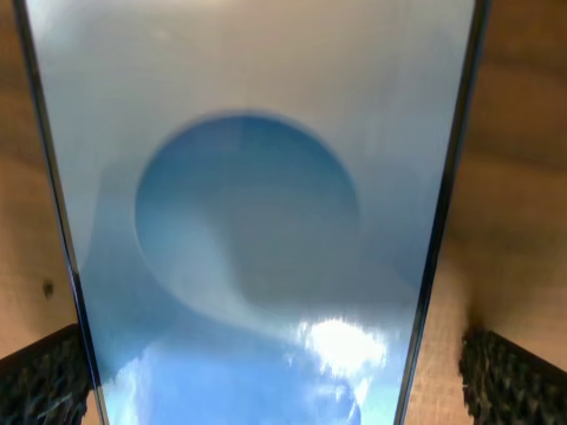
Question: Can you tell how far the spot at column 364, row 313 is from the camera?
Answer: ~0.083 meters.

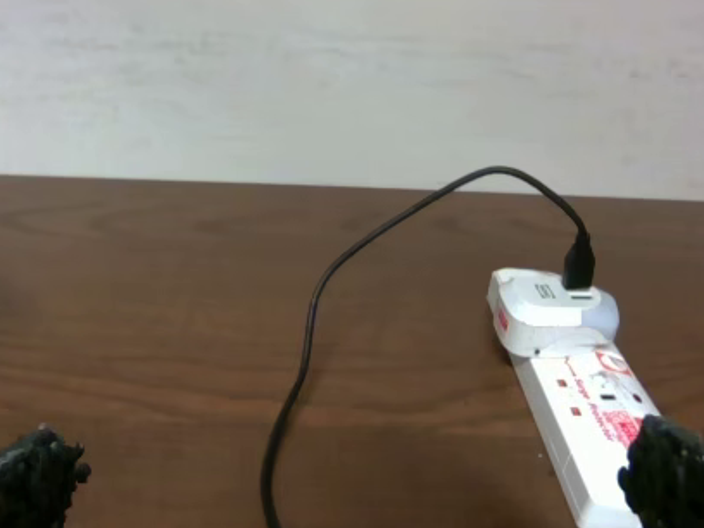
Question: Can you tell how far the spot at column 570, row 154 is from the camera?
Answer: ~0.608 meters.

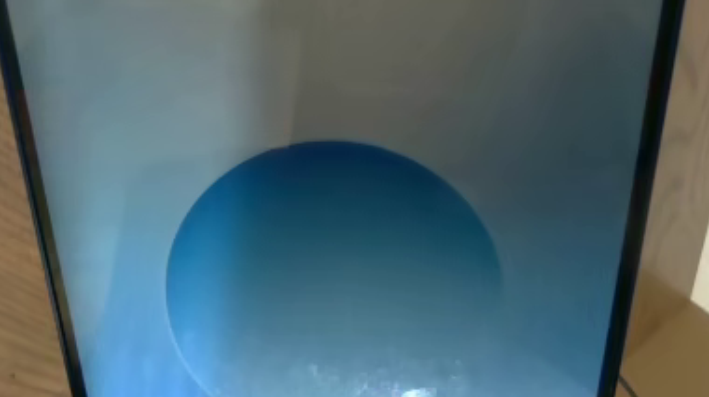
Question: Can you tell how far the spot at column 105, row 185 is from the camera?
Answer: ~0.074 meters.

